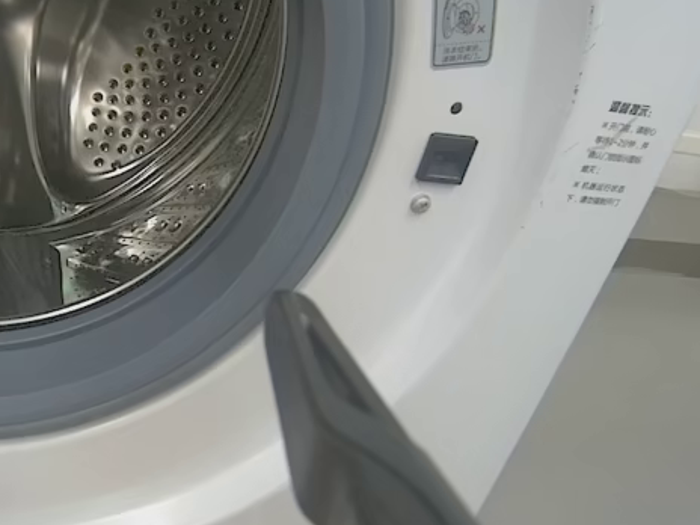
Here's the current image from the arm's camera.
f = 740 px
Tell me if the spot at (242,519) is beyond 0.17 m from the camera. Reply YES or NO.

YES.

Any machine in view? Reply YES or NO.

YES.

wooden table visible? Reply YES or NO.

NO.

